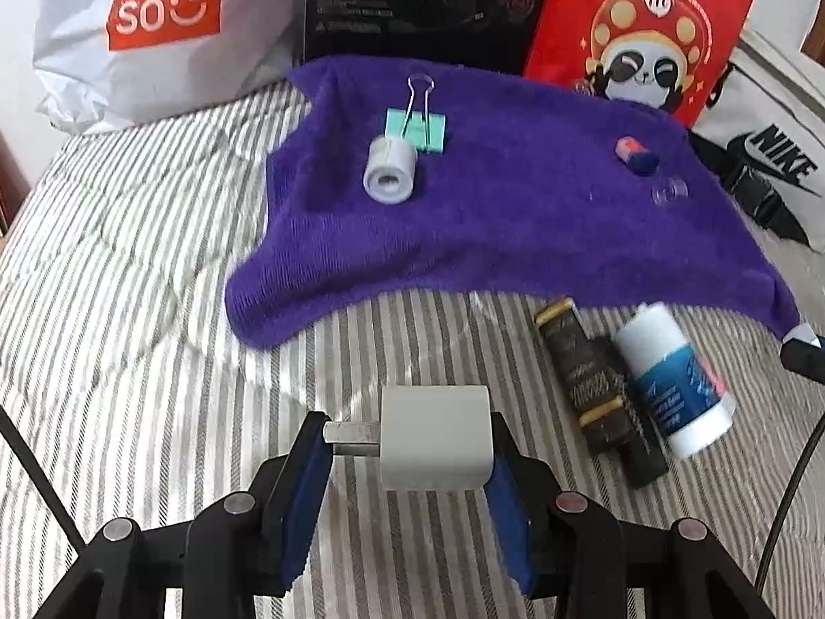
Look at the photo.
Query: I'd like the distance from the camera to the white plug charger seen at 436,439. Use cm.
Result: 9.8 cm
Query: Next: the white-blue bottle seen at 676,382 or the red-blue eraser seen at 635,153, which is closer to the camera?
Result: The white-blue bottle
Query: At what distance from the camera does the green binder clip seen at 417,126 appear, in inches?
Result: 10.6 in
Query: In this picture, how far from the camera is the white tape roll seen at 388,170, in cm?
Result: 22.2 cm
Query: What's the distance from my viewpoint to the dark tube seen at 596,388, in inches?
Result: 6.9 in
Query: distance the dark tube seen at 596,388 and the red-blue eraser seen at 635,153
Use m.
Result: 0.242 m
